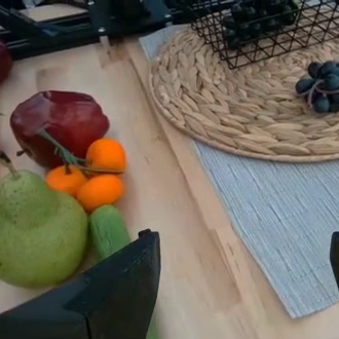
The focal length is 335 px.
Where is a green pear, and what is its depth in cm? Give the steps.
Pixel: (32, 228)
Edge pixels: (23, 287), (48, 185)
Size in the image = √((48 − 23)² + (287 − 185)²) = 105 px
Real size ≈ 7.7 cm
Depth = focal length × real size ÷ size in the image = 335 × 7.7 ÷ 105 = 24.6 cm
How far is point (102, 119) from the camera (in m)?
0.35
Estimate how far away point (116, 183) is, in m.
0.31
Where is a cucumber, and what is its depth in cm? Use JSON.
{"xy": [108, 230], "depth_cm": 27.2}
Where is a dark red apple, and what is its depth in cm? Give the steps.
Pixel: (62, 117)
Edge pixels: (24, 147), (96, 102)
Size in the image = √((96 − 24)² + (147 − 102)²) = 85 px
Real size ≈ 8.2 cm
Depth = focal length × real size ÷ size in the image = 335 × 8.2 ÷ 85 = 32.3 cm
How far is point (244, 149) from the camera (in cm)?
35.9
